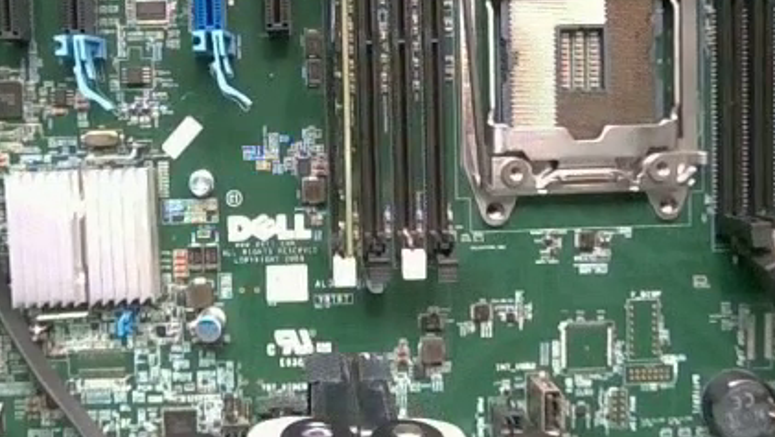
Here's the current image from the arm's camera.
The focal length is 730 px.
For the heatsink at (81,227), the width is 0.046 metres.
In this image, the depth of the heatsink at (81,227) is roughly 0.224 metres.
